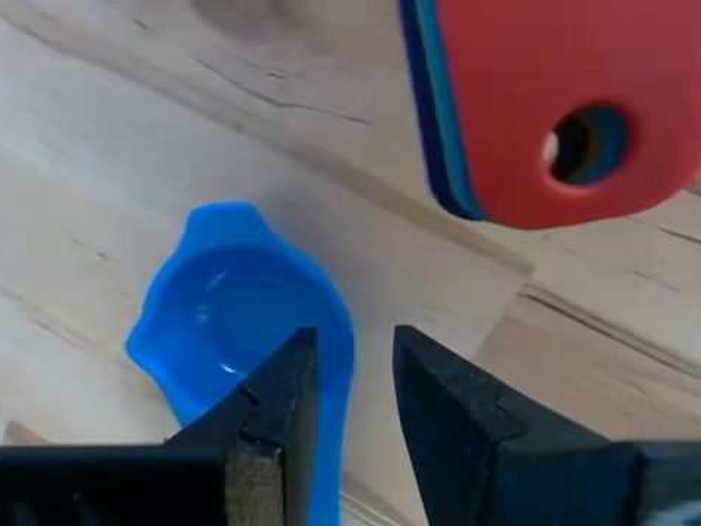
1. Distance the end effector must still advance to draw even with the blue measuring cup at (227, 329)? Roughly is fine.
Approx. 2 cm
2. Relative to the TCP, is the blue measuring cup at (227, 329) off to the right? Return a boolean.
False
